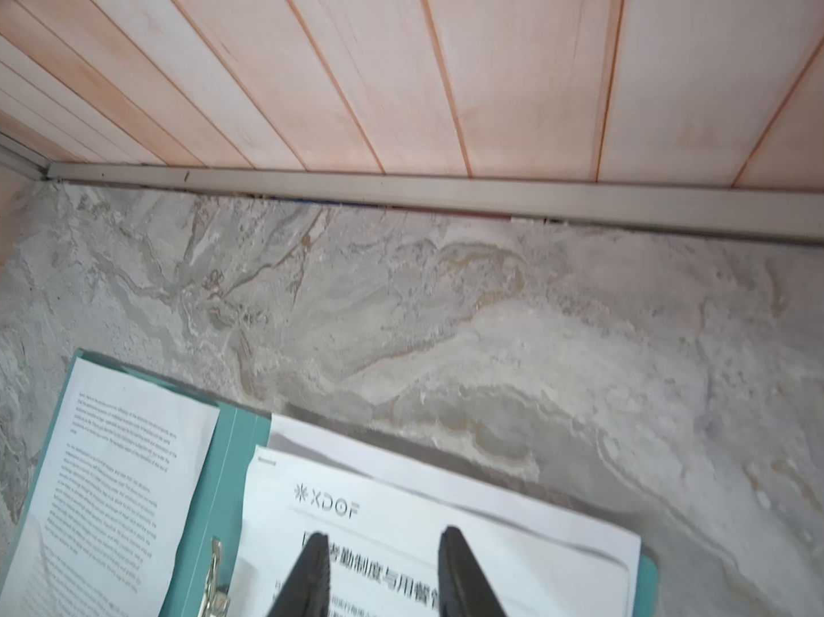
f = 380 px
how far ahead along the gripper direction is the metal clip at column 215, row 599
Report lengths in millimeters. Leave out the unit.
89
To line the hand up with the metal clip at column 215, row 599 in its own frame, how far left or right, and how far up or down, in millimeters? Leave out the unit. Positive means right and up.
(-102, -168)
